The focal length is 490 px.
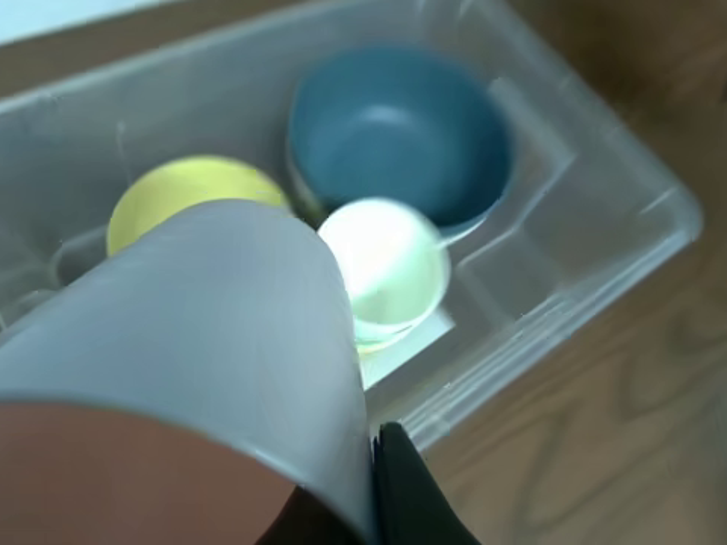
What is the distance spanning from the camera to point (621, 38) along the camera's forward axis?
598mm

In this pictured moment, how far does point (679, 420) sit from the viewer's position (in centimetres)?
40.8

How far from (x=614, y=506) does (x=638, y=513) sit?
2.0 centimetres

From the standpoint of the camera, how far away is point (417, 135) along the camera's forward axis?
420mm

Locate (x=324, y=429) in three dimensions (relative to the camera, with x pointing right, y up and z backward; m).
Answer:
(-0.006, -0.024, -0.076)

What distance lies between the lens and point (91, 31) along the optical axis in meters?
0.46

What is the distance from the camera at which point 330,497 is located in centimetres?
6.6

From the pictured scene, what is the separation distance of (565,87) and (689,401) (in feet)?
0.93

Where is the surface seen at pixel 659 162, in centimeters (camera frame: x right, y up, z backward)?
(31.4, 11.7, -52.4)

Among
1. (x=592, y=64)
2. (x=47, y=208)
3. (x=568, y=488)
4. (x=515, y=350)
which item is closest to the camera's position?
(x=515, y=350)

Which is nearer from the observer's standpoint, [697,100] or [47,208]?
[47,208]

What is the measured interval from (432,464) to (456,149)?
9.75 inches

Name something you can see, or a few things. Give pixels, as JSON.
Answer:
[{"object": "grey cup", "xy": [171, 348]}]

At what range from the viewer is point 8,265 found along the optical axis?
0.26m

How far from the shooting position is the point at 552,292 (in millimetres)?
432

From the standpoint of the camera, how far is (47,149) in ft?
0.96

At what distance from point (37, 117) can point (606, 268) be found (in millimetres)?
402

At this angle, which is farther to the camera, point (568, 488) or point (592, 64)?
point (592, 64)
